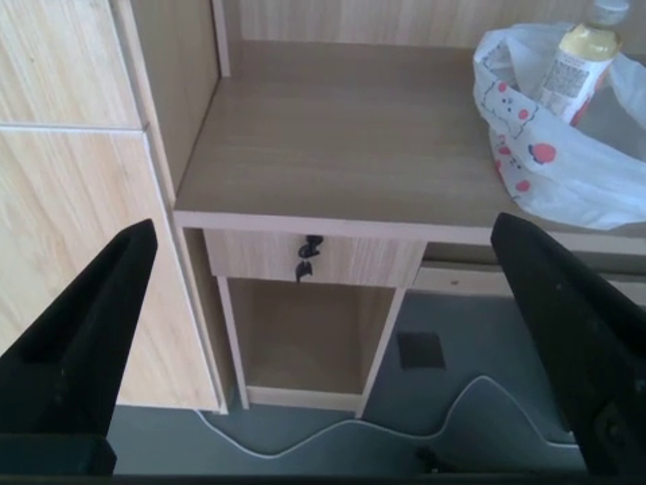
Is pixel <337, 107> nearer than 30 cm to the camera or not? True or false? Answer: False
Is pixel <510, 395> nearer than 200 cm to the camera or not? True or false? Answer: True
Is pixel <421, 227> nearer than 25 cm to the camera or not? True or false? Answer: False
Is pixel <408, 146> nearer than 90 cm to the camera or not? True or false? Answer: True
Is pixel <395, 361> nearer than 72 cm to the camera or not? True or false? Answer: False
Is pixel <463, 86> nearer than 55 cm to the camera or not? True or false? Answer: False
